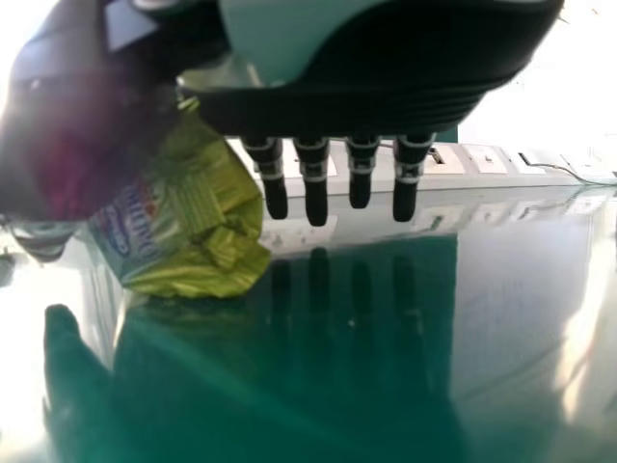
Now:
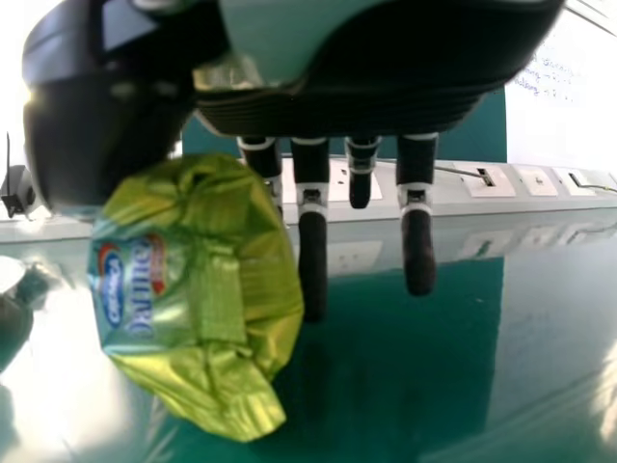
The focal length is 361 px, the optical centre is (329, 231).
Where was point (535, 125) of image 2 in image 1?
[485, 108]
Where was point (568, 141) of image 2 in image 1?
[518, 123]
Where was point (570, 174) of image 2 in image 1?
[519, 153]
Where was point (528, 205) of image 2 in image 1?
[478, 182]
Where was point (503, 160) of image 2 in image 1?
[454, 140]
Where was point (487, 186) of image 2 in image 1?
[437, 164]
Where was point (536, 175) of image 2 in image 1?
[486, 153]
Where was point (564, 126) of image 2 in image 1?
[514, 109]
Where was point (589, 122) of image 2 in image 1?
[540, 104]
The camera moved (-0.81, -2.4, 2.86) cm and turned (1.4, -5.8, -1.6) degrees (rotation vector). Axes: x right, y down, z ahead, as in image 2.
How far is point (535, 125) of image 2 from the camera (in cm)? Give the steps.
Same point in image 1: (485, 108)
Lens distortion: too large to triangulate
Depth by eye ~ 73.9 cm
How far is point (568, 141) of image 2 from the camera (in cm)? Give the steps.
Same point in image 1: (518, 123)
Lens distortion: too large to triangulate
Depth by eye ~ 77.9 cm
